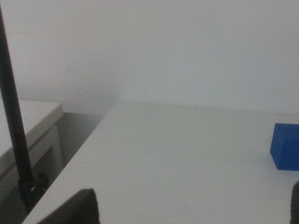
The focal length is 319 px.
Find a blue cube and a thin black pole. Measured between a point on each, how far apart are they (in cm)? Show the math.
Blue cube: at (294, 146), depth ~ 44.4 cm
Thin black pole: at (10, 106), depth ~ 44.0 cm
Gap across the image ~ 39.5 cm
Depth gap = 44.4 - 44.0 = 0.4 cm
Total distance = sqrt(gap across the image**2 + depth gap**2) = sqrt(39.5**2 + 0.4**2) = 39.5 cm
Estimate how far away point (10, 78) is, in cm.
42.6
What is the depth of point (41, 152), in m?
0.591
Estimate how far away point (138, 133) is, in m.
0.553
